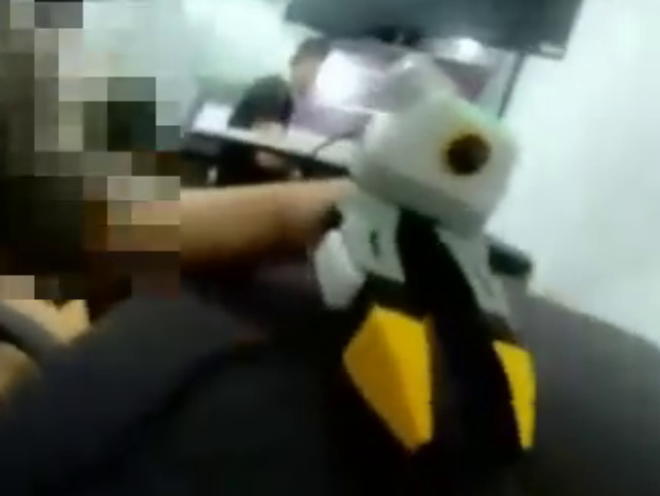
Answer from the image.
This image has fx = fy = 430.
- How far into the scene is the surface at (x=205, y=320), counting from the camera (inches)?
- 9.7 in
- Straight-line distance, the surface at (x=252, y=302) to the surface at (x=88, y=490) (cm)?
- 19.2 cm
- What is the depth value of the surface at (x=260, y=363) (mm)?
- 212 mm
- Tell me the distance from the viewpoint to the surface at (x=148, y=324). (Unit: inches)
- 8.7 in
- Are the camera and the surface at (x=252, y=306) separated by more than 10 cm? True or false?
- true
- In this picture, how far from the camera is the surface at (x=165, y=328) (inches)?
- 8.7 in
